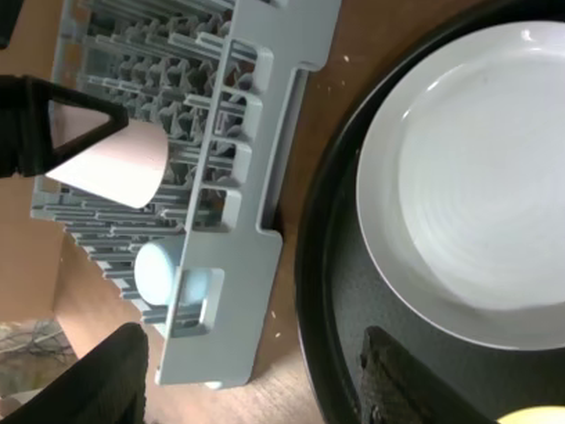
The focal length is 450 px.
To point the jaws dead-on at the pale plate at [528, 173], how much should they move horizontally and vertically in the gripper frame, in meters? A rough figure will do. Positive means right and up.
(0.16, -0.03)
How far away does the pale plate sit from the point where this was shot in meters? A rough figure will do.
0.26
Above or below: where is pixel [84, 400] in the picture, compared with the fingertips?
below
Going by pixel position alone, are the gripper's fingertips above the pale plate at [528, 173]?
no
